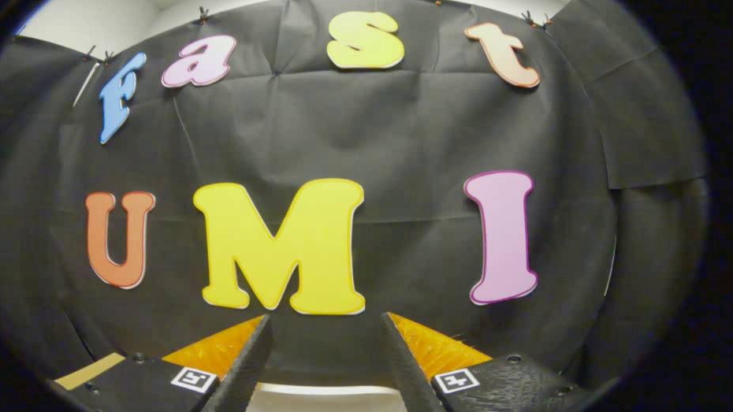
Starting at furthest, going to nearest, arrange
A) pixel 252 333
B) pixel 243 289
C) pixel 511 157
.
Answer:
pixel 511 157
pixel 243 289
pixel 252 333

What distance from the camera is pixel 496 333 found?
446 millimetres

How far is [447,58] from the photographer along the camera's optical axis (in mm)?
506

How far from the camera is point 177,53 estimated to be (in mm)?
458

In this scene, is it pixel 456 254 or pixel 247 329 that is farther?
pixel 456 254

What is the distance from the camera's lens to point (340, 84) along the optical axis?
494mm

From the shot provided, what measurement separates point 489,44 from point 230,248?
2.756 ft

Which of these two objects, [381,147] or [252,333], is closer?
[252,333]

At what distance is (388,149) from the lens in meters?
0.481

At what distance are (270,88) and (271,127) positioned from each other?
11.9cm

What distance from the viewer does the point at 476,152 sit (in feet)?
1.571

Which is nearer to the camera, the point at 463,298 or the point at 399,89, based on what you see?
the point at 463,298

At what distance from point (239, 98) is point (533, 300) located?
84.6 cm

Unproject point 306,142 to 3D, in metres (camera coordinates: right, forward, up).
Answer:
(-0.115, 0.469, 0.142)

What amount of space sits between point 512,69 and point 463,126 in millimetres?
271

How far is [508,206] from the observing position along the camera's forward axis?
449 mm

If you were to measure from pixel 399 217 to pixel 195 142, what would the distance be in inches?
18.40

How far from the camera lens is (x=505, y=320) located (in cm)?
44.6

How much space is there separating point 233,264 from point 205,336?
227 millimetres

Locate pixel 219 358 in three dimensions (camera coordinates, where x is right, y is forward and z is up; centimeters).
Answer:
(-5.9, 7.5, -7.4)

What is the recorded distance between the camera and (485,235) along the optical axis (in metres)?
0.447

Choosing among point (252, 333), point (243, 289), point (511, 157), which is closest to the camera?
point (252, 333)

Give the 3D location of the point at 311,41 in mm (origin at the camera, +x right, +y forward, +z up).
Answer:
(-121, 503, 476)
